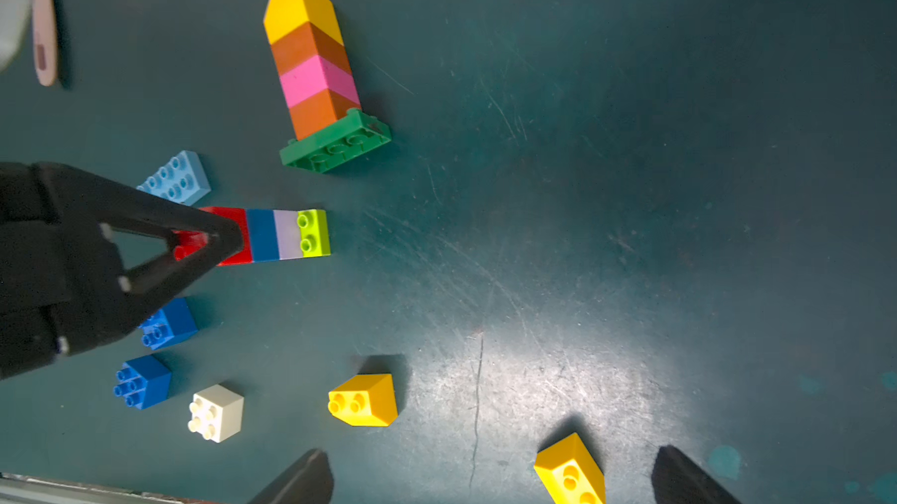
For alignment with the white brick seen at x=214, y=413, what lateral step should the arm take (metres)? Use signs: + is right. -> -0.226
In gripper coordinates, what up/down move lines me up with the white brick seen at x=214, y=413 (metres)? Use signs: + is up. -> -0.128
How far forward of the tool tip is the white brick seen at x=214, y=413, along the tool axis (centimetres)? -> 13.9
